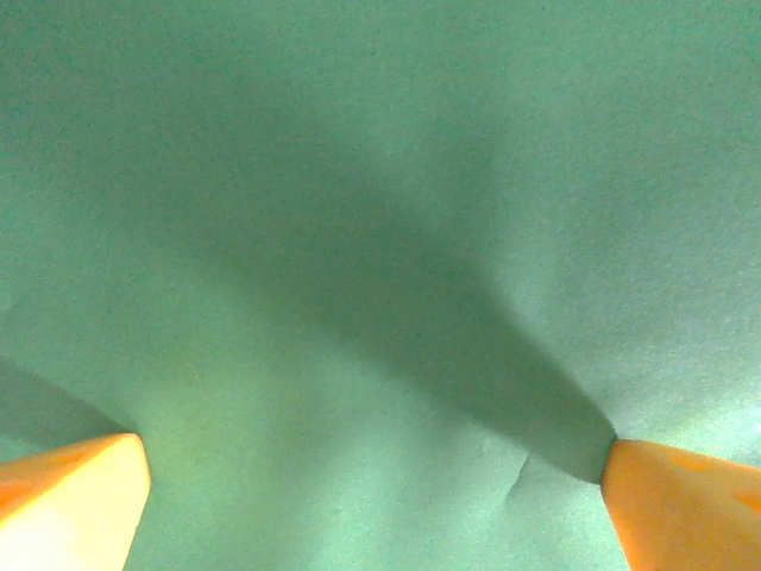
Q1. What horizontal-and-vertical displacement aligns the gripper with the green sheet @ <381, 179> in inches? Digits only. Count left and up as positive.
A1. +0.0, +2.2

Q2. the depth at the green sheet @ <381, 179> in inches? Digits only.
A2. 2.9

